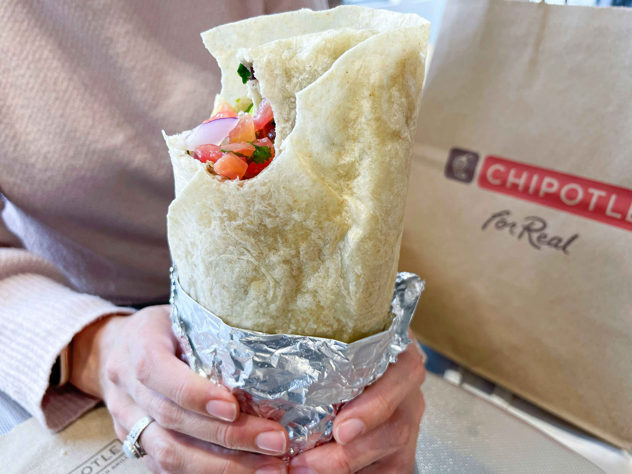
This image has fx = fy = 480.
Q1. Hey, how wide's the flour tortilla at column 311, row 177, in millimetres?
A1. Around 91 millimetres across.

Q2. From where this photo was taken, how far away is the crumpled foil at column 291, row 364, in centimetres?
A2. Estimated at 19.2 centimetres.

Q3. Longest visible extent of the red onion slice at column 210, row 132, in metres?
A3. Probably 0.023 metres.

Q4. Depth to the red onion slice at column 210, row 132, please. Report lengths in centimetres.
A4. Approximately 19.3 centimetres.

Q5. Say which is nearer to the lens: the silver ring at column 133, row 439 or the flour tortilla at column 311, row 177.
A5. The flour tortilla is closer.

